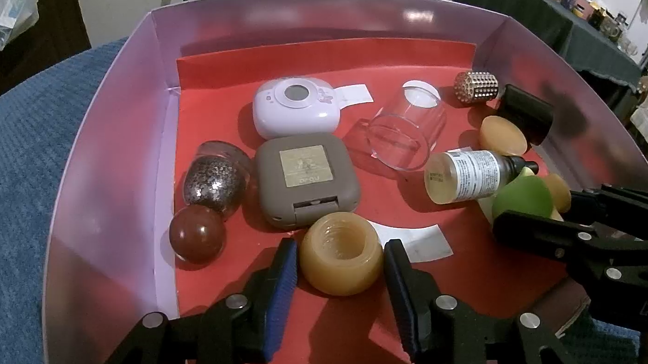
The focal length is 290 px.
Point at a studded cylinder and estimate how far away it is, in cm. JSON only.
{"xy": [476, 86], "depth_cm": 19.4}
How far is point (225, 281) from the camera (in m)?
0.112
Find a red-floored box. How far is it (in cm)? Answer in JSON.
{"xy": [111, 139], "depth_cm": 9.1}
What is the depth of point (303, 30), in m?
0.183
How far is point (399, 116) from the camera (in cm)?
19.2
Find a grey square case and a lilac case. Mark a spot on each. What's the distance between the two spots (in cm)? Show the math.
Grey square case: pixel (306, 178), depth ≈ 13.0 cm
Lilac case: pixel (296, 106), depth ≈ 14.9 cm
Gap in the image plane ≈ 3.9 cm
Depth gap = 14.9 - 13.0 = 1.9 cm
Distance = sqrt(gap in the image plane^2 + depth gap^2) = sqrt(3.9^2 + 1.9^2) = 4.3 cm
